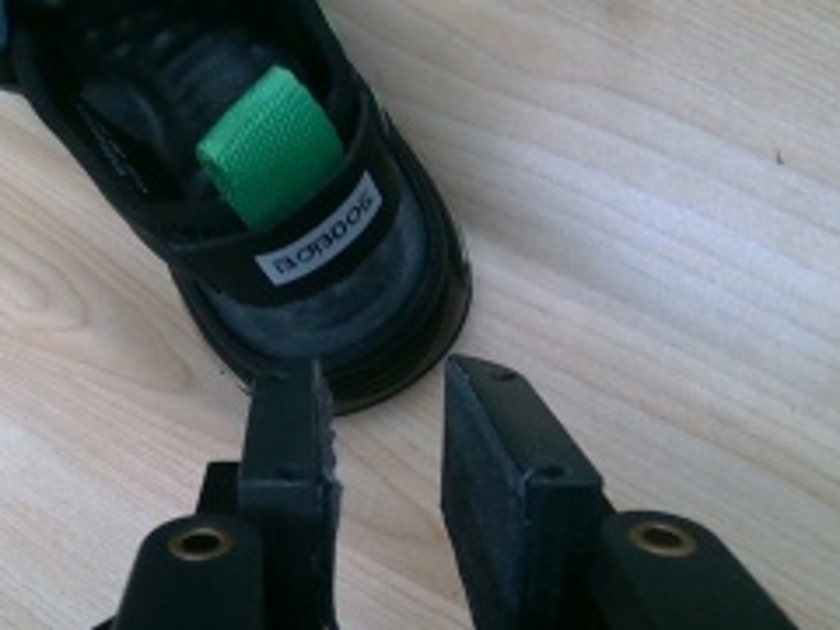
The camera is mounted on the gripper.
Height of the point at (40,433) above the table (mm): 0
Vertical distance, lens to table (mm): 205
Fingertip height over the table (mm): 93
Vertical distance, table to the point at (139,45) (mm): 21
